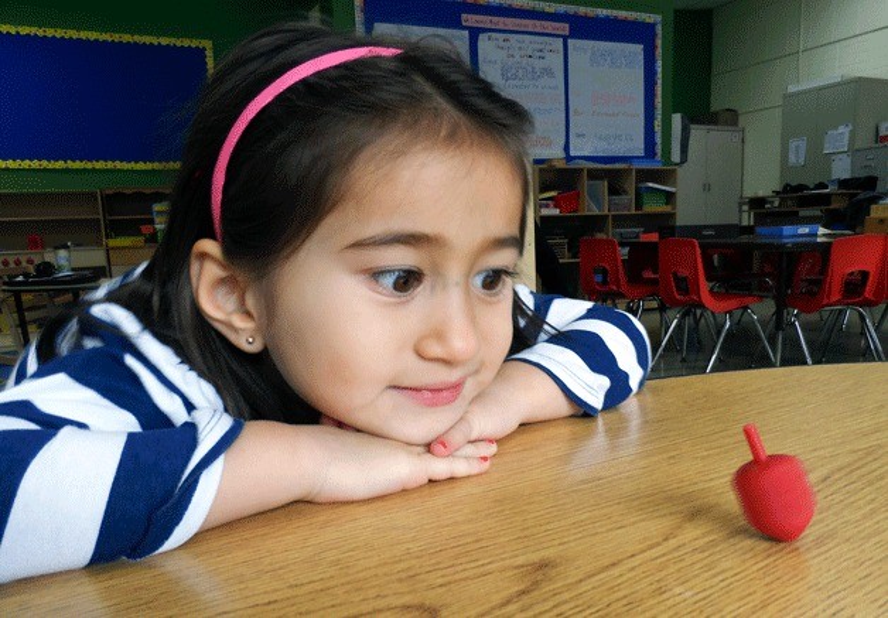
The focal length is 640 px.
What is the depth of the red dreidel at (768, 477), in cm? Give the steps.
Edges: (755, 425), (755, 529)
True span ≈ 5.7 cm
Span in pixels = 529 - 425 = 104 px
Depth = focal length × true span / span in pixels = 640 × 5.7 / 104 = 35.1 cm
